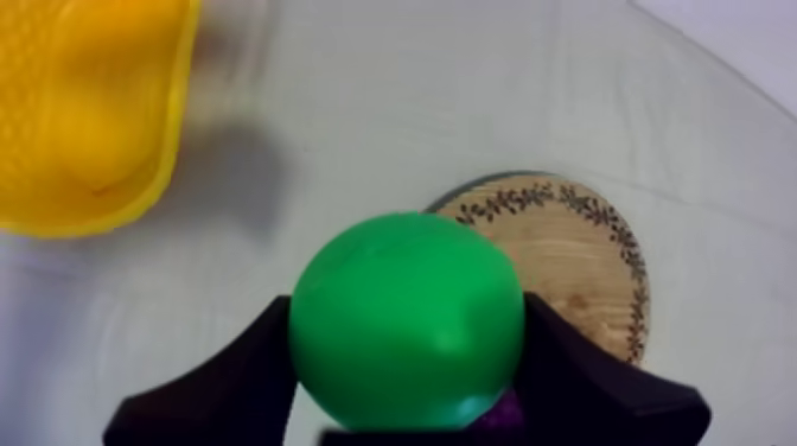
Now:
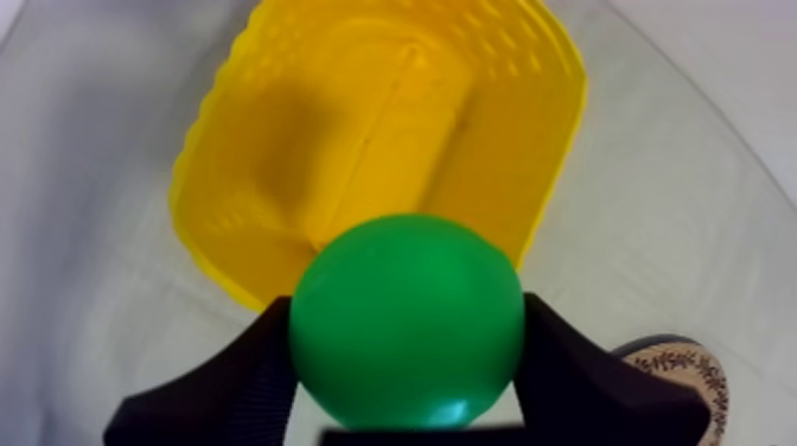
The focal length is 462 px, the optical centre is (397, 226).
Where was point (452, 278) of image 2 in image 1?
moved
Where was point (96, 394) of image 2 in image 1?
out of view
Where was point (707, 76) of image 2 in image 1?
out of view
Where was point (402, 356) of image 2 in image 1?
moved
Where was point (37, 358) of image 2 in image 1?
out of view
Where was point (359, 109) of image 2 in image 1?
[83, 82]
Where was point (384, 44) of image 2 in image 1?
[91, 25]
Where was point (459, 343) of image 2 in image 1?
moved
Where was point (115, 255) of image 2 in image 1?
out of view
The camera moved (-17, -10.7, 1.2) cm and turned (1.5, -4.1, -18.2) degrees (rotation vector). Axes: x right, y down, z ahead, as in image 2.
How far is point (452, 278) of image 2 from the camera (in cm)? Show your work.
Match in image 1: it moved, so can't triangulate
Depth ≈ 11.6 cm
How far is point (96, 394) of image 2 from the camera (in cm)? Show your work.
Match in image 1: out of view, so can't triangulate
Depth ≈ 31.6 cm
